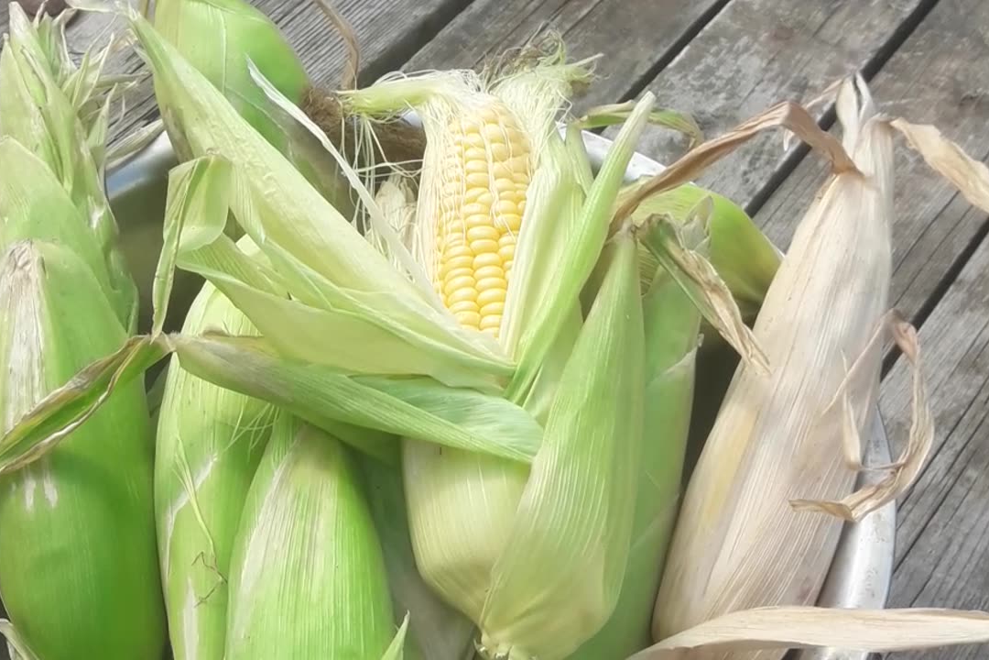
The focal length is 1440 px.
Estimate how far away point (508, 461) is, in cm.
49.5
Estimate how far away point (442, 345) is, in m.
0.516
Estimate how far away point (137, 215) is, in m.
0.638
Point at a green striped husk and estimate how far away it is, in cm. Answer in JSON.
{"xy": [40, 349], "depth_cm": 51.9}
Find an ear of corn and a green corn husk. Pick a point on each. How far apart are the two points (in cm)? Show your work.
Ear of corn: pixel (565, 254), depth ≈ 53.9 cm
Green corn husk: pixel (655, 464), depth ≈ 54.1 cm
Gap in the image plane ≈ 8.6 cm
Depth gap = 54.1 - 53.9 = 0.2 cm
Distance = √(gap in the image plane² + depth gap²) = √(8.6² + 0.2²) = 8.6 cm
